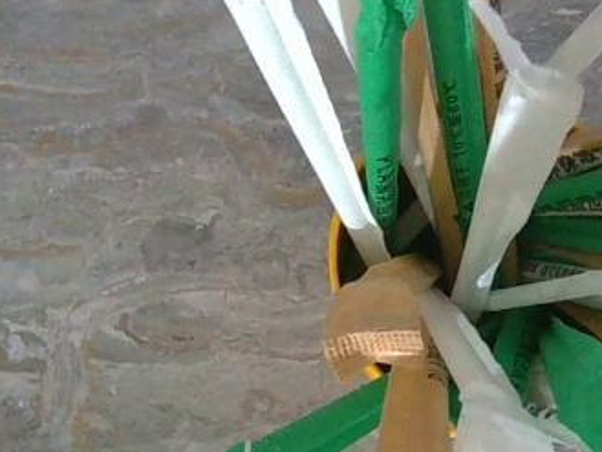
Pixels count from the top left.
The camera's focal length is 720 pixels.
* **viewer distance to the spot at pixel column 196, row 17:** 33.9 centimetres.
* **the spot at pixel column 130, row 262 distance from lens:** 31.9 centimetres.
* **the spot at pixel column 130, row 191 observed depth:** 32.5 centimetres.
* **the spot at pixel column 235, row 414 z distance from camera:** 30.3 centimetres.
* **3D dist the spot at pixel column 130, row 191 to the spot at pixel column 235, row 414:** 10.7 centimetres.
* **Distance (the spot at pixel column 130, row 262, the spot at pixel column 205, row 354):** 5.1 centimetres.
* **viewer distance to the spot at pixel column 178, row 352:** 31.0 centimetres.
